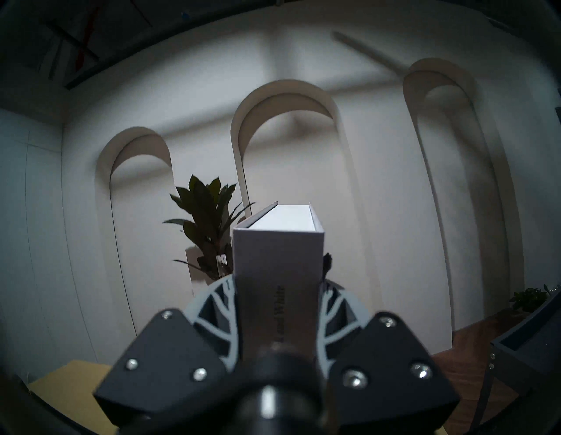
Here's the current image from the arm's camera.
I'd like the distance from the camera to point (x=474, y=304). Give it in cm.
144.9 centimetres
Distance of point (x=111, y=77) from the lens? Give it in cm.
165.5 centimetres
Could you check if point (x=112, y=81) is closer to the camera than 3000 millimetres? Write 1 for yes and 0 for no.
1
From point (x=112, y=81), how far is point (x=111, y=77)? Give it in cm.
6.3 centimetres
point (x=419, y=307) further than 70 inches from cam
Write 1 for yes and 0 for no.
0
